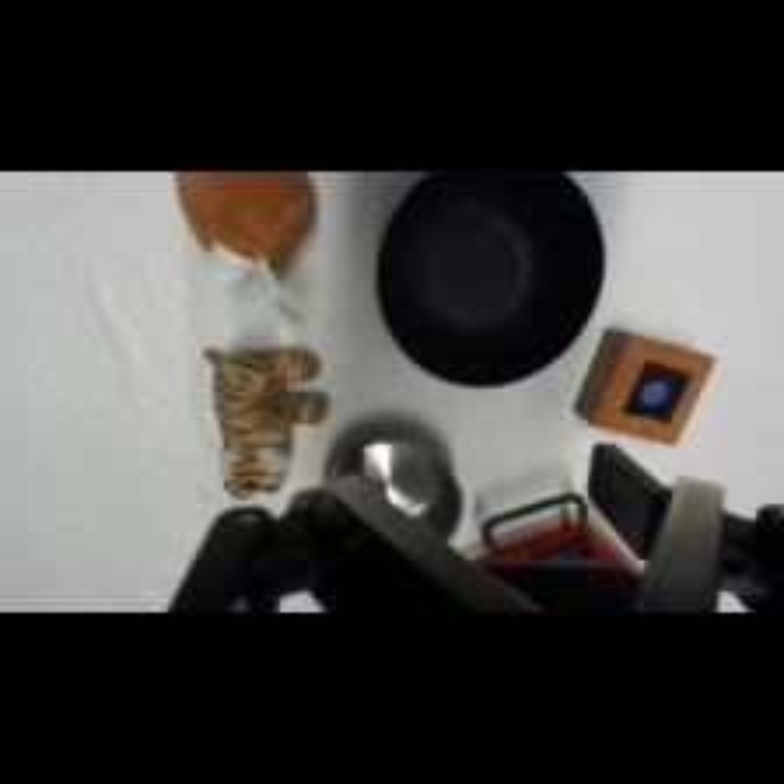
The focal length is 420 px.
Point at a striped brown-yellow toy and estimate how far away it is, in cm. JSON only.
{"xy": [264, 414], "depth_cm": 35.0}
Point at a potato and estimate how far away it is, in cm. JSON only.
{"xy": [246, 211], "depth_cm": 28.6}
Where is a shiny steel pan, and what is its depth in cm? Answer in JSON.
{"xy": [393, 481], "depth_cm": 43.5}
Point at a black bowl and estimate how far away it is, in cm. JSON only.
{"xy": [491, 274], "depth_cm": 37.9}
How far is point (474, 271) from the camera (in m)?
0.378
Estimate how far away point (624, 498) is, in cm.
12.7
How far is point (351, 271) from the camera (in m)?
0.376
